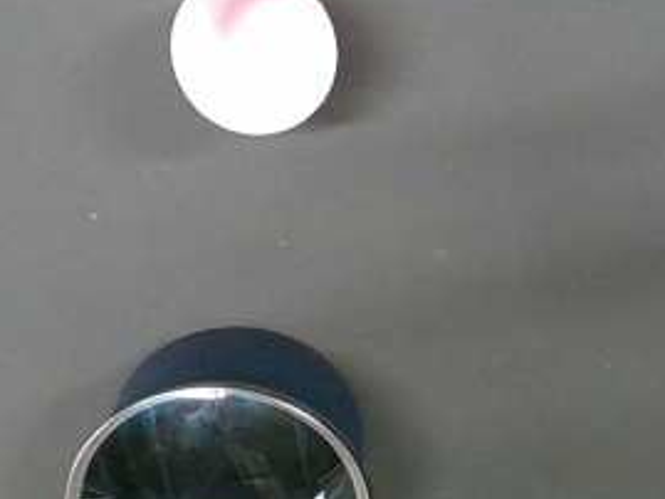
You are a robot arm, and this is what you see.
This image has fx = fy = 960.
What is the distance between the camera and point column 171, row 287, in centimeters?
57.6 cm
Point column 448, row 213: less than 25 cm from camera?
no
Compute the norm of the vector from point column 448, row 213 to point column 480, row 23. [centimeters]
10.8 cm
